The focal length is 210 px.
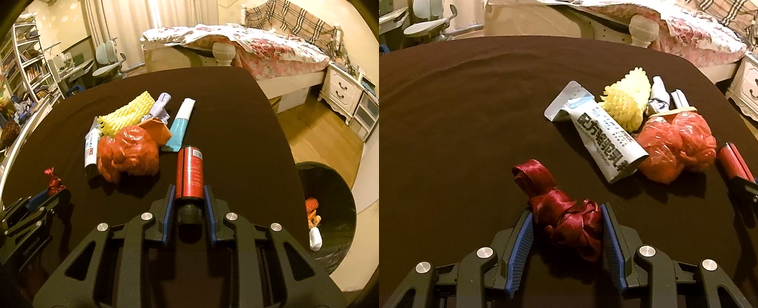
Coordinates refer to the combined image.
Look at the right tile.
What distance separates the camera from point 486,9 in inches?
60.59

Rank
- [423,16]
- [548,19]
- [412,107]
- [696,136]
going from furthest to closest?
1. [423,16]
2. [548,19]
3. [412,107]
4. [696,136]

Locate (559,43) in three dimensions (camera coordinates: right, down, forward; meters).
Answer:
(-0.016, -0.197, 0.344)

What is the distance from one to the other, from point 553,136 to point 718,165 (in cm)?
16.7

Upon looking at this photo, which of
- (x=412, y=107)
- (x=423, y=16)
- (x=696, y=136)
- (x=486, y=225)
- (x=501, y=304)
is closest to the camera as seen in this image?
(x=501, y=304)

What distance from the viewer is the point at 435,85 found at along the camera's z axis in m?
0.229

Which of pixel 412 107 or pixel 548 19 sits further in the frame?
pixel 548 19

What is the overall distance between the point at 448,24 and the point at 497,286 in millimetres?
2309

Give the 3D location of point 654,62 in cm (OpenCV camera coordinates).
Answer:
(15.2, -16.3, 33.3)

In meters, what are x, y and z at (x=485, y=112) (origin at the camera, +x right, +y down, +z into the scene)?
(-0.082, -0.042, 0.198)

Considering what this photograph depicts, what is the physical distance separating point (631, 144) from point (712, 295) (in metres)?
0.114

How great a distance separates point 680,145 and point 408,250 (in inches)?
8.12

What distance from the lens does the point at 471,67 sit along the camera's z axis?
265 mm

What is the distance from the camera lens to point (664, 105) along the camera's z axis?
20.6 centimetres

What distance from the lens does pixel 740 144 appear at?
0.679 feet

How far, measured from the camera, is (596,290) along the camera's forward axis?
10.4 centimetres

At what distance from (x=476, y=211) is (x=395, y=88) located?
0.253 metres

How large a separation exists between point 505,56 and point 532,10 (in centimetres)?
97.2

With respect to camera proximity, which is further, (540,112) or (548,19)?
(548,19)

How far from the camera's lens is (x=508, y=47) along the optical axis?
32.1 cm

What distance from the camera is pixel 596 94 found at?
23.6cm

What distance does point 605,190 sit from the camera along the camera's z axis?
0.497 ft

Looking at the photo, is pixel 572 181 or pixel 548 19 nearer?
pixel 572 181
